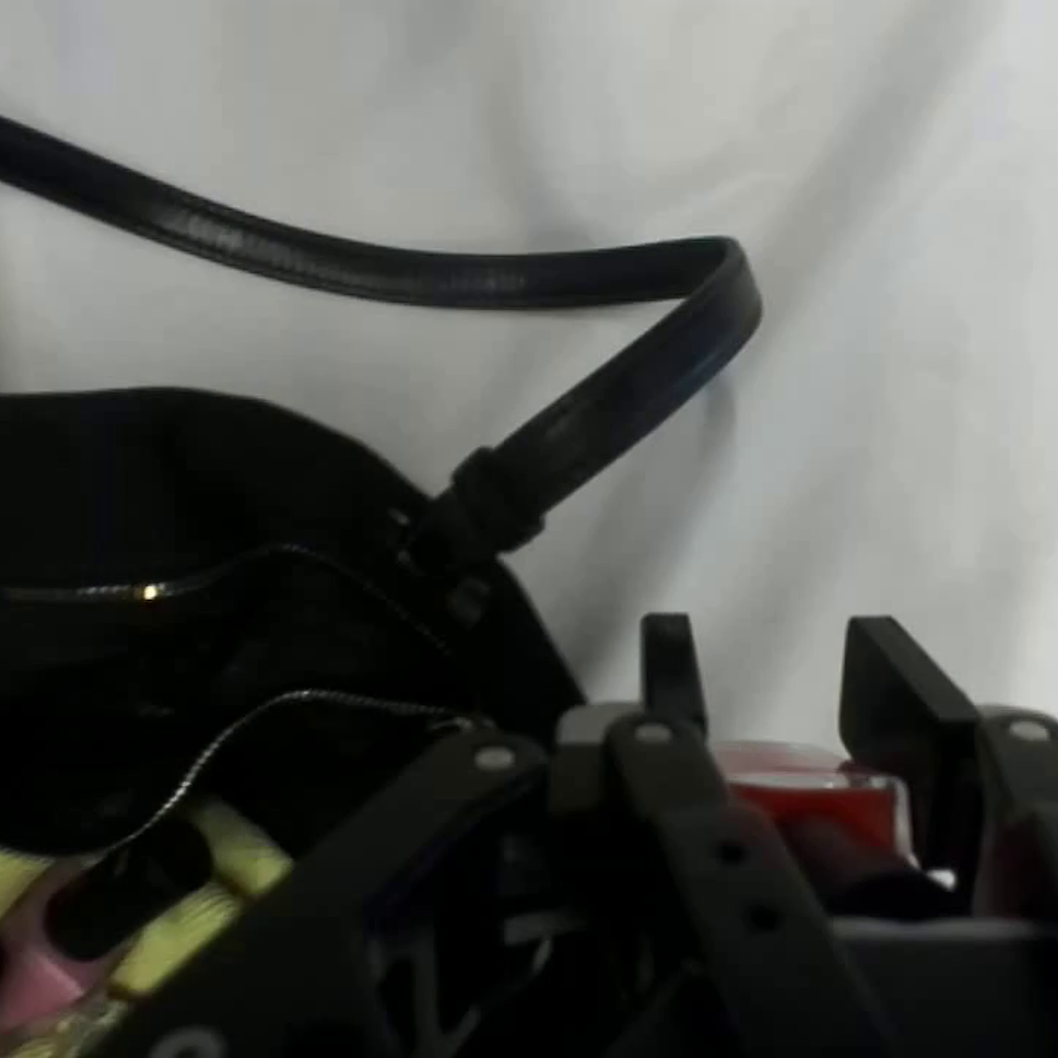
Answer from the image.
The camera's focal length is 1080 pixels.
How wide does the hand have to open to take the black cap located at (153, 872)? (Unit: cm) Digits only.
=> 1.7
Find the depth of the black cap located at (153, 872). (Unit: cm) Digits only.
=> 23.1
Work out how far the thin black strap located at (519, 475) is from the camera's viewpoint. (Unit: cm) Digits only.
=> 19.4
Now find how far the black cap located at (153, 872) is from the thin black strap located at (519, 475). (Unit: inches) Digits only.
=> 4.8
